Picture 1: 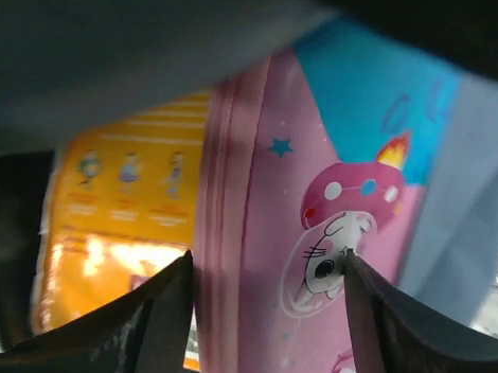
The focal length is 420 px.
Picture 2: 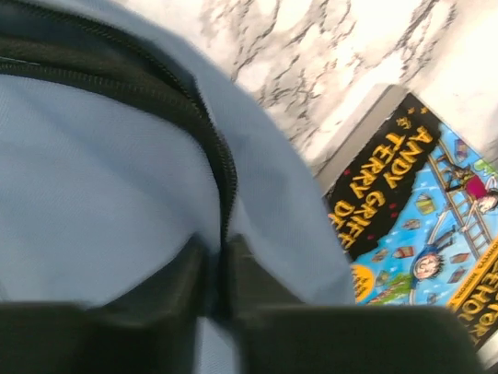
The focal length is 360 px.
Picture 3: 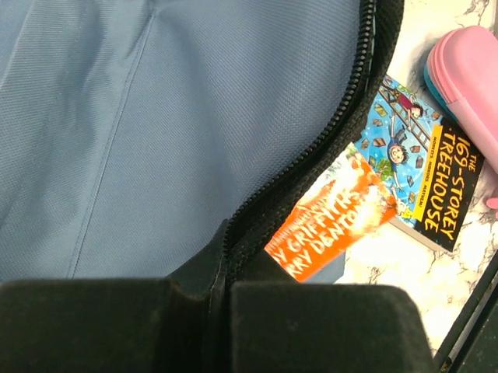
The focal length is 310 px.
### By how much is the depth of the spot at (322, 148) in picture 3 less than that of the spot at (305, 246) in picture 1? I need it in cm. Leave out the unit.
4.0

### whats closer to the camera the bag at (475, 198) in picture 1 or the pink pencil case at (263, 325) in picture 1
pink pencil case

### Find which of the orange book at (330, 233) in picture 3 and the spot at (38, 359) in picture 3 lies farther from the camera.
orange book at (330, 233) in picture 3

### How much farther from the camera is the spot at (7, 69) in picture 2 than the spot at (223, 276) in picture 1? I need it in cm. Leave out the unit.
3.5

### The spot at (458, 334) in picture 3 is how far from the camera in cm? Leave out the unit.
33.2

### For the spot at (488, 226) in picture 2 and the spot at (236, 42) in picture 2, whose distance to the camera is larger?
spot at (488, 226) in picture 2

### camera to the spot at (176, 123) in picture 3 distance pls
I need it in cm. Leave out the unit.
21.9

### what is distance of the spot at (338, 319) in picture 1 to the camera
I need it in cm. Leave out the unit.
15.7

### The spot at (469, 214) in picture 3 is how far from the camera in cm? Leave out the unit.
34.7

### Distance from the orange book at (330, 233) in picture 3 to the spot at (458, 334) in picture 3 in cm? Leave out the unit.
24.7

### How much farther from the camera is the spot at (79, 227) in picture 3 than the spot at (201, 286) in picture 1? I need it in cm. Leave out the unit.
8.8

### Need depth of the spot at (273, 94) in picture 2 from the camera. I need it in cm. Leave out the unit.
19.2

